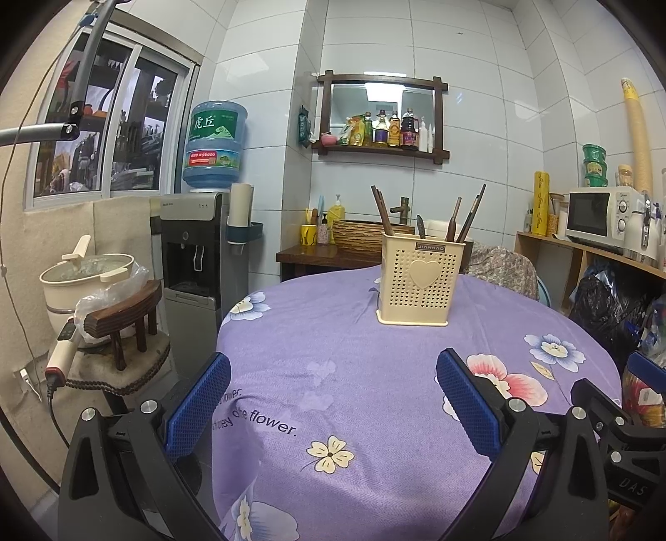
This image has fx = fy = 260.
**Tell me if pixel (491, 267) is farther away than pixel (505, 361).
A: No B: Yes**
B: Yes

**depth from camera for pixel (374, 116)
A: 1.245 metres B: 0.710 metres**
A: 1.245 metres

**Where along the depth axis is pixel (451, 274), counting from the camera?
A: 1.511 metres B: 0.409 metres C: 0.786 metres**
B: 0.409 metres

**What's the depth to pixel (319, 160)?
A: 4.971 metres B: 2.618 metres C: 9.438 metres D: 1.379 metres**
D: 1.379 metres

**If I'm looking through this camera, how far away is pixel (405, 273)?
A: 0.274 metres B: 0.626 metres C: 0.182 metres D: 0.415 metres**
D: 0.415 metres

